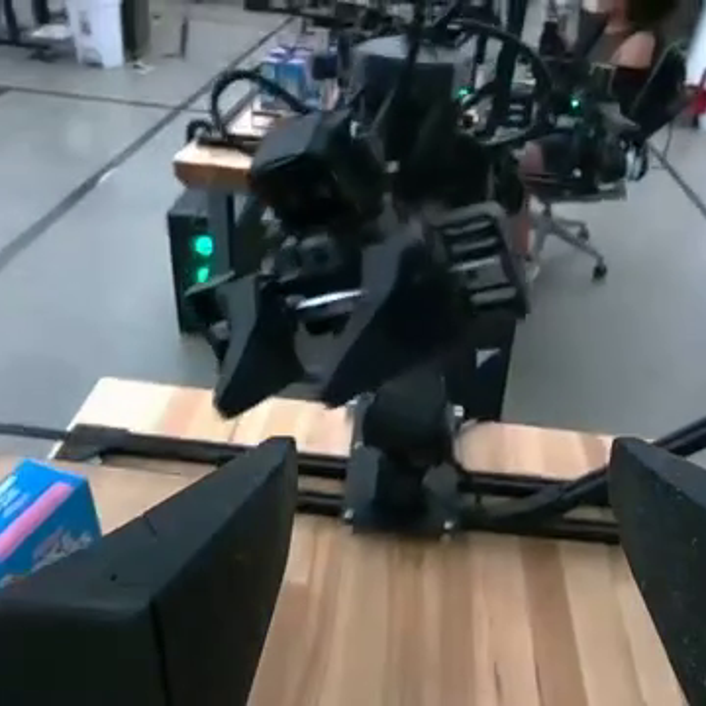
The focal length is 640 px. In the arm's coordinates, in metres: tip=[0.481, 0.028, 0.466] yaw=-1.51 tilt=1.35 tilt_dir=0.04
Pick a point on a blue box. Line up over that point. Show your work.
Blue box: pixel (10, 518)
Where the gripper would land: below the picture
Error right in the picture: about -0.197 m
Error up in the picture: about 0.146 m
Picture right, in the arm's axes = (cos(yaw), sin(yaw)) = (cos(-1.51), sin(-1.51)) = (0.061, -0.998)
Picture up, in the arm's axes = (-sin(yaw), cos(yaw)) = (0.998, 0.061)
Move = error right * picture right + error up * picture up = -0.197 * (0.061, -0.998) + 0.146 * (0.998, 0.061) = (0.134, 0.206) m
Goal = tip + move = (0.481, 0.028) + (0.134, 0.206) = (0.615, 0.234) m
Distance to move = sqrt(0.134^2 + 0.206^2) = 0.246 m
Already lined up (within 0.02 m)? 0.246 >= 0.02, so no
